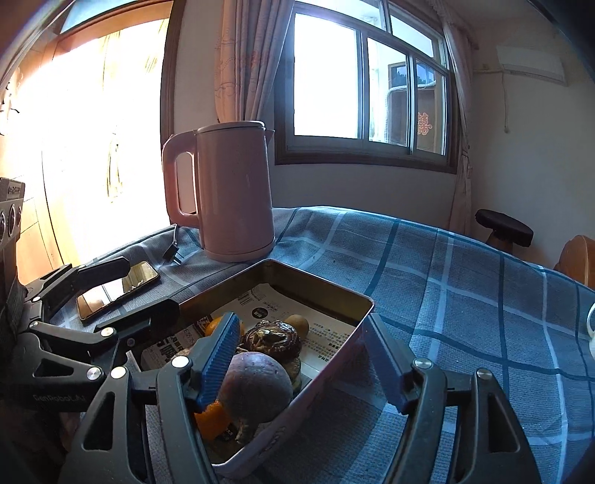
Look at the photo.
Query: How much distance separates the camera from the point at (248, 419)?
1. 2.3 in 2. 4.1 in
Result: 2
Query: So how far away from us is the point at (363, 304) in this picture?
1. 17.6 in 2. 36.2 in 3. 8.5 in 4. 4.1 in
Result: 3
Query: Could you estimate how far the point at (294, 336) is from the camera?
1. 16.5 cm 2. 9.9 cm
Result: 1
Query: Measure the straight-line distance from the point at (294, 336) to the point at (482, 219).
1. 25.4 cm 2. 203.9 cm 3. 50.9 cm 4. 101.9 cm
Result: 2
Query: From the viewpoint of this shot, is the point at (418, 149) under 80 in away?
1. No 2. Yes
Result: 2
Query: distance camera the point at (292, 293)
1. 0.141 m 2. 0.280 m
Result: 2
